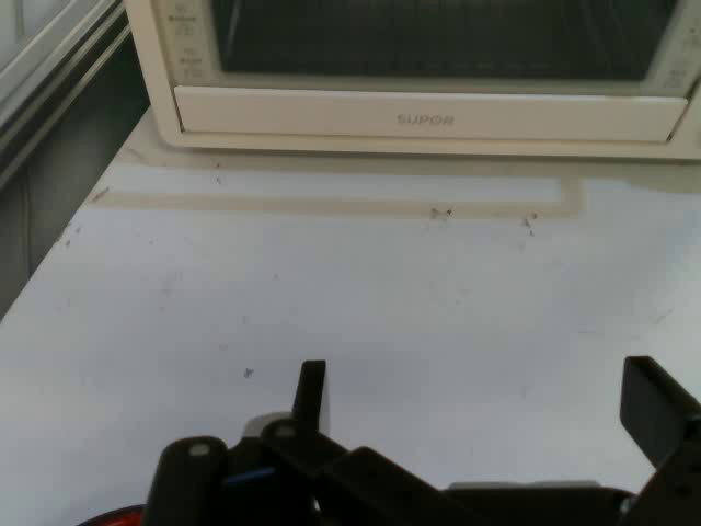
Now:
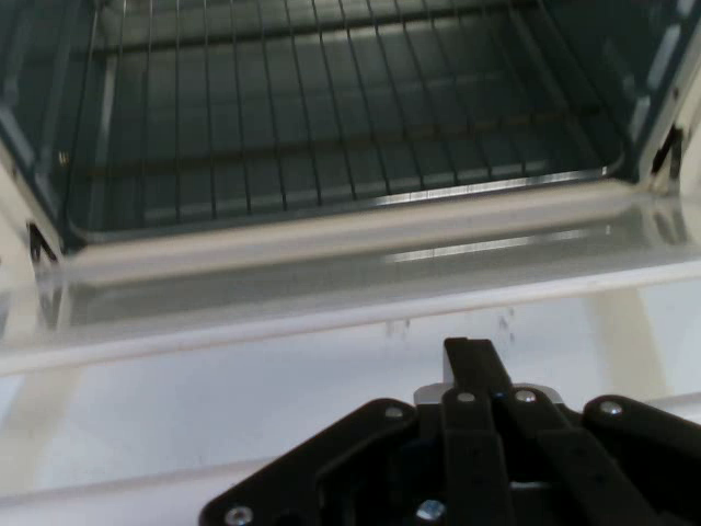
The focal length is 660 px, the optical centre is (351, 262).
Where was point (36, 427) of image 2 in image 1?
[153, 228]
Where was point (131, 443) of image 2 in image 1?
[223, 248]
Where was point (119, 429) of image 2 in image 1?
[215, 238]
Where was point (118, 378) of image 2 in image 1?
[218, 207]
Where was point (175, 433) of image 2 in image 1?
[256, 248]
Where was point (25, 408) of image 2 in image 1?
[146, 214]
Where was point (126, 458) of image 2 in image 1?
[218, 257]
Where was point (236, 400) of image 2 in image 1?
[304, 234]
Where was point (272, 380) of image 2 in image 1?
[334, 226]
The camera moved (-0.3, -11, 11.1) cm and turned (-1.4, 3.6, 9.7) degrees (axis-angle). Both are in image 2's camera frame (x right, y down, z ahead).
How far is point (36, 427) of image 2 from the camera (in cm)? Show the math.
Match in image 1: (153, 228)
Lens distortion: small
With the camera's turn undone = (153, 228) rotated by (1.4, -3.6, -9.7) degrees = (102, 249)
Shift in y = 249 - 427 = -178 px
Pixels from centre = 249 - 262 = -13 px
Depth = (focal length * move down - pixels from centre * move ahead) / shift = (660 * (-11) - (-13) * 11.1) / (-178) = (-7260 - (-144.3)) / (-178) = -7115.7 / (-178) = 40.0 cm
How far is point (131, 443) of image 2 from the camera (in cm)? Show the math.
Match in image 1: (223, 248)
Lens distortion: small
With the camera's turn undone = (223, 248) rotated by (1.4, -3.6, -9.7) degrees = (178, 257)
Shift in y = 257 - 443 = -186 px
Pixels from centre = 257 - 262 = -5 px
Depth = (focal length * move down - pixels from centre * move ahead) / shift = (660 * (-11) - (-5) * 11.1) / (-186) = (-7260 - (-55.5)) / (-186) = -7204.5 / (-186) = 38.7 cm
